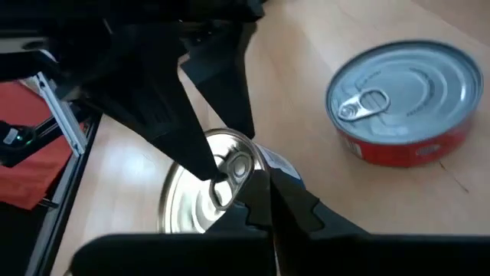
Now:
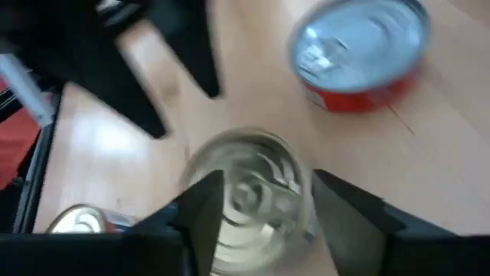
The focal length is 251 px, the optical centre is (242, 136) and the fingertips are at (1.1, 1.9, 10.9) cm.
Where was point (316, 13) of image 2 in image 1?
[352, 60]
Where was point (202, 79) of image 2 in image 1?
[229, 120]
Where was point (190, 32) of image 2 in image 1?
[221, 81]
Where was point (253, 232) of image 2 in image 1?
out of view
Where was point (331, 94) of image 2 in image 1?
[370, 145]
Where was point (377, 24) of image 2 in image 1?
[420, 76]
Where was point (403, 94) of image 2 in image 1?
[454, 148]
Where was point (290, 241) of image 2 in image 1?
out of view
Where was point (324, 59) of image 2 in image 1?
[361, 108]
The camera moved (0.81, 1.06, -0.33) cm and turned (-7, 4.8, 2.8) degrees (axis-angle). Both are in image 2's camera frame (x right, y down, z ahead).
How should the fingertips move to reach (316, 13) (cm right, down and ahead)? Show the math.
Same point in image 1: (352, 60)
Lens distortion: small
Without the rotation = (352, 60) rotated by (7, -4.8, -2.8) degrees = (328, 23)
Shift in x = 328 - 316 = 12 px
Pixels from centre = 328 - 242 = 86 px
Depth = (focal length × move right - pixels from centre × move ahead) / shift = (251 × 0.81 - 86 × (-0.33)) / 12 = (203.31 - (-28.38)) / 12 = 231.69 / 12 = 19.3 cm
Right of the camera = (x - centre x) × depth / focal length = (316 - 242) × 19.3 / 251 = 5.7 cm
Down from the camera = (y - centre y) × depth / focal length = (13 - 136) × 19.3 / 251 = -9.5 cm
From the fingertips = (right, down, depth) - fingertips = (5.7, -9.5, 19.3) - (1.1, 1.9, 10.9) = (4.6, -11.4, 8.4) cm
Between the fingers? no
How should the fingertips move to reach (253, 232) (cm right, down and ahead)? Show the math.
Same point in image 1: out of view, so can't triangulate
Depth ≈ 12.7 cm
Right of the camera = (x - centre x) × depth / focal length = (253 - 242) × 12.7 / 251 = 0.6 cm
Down from the camera = (y - centre y) × depth / focal length = (232 - 136) × 12.7 / 251 = 4.9 cm
From the fingertips = (right, down, depth) - fingertips = (0.6, 4.9, 12.7) - (1.1, 1.9, 10.9) = (-0.5, 3.0, 1.8) cm
Between the fingers? no
